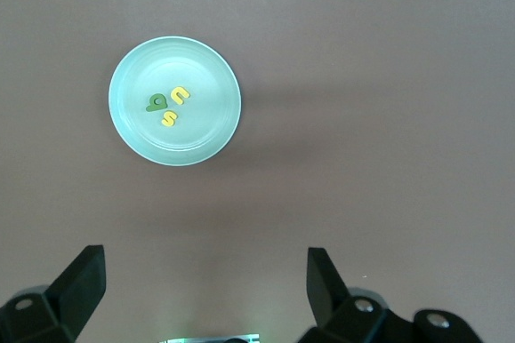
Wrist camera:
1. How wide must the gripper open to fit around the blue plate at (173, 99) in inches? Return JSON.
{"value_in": 8}
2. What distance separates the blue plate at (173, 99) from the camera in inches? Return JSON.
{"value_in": 21}
